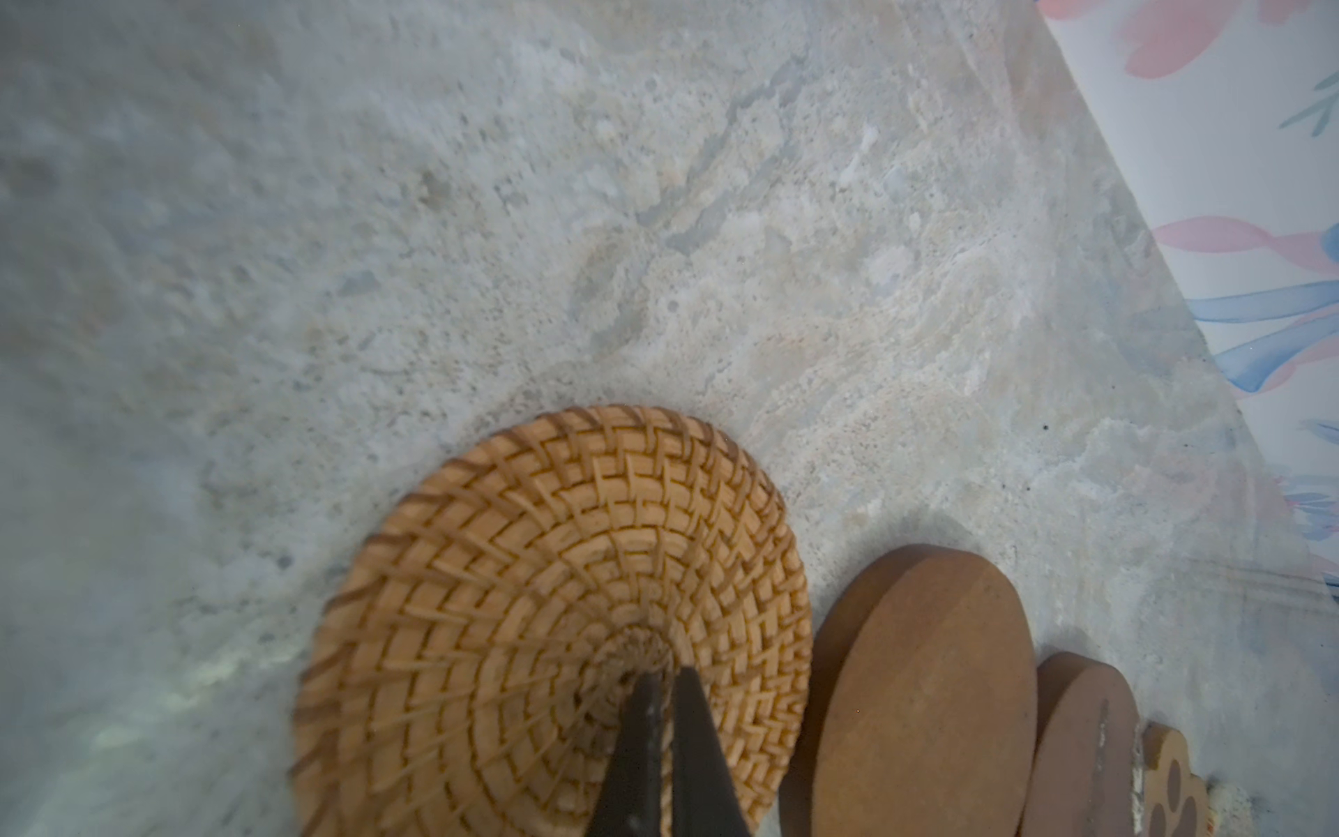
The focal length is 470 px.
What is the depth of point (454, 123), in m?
0.082
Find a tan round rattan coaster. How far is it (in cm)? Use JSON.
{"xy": [551, 580], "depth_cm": 8.4}
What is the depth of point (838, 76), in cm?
12.9
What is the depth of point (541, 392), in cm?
8.9
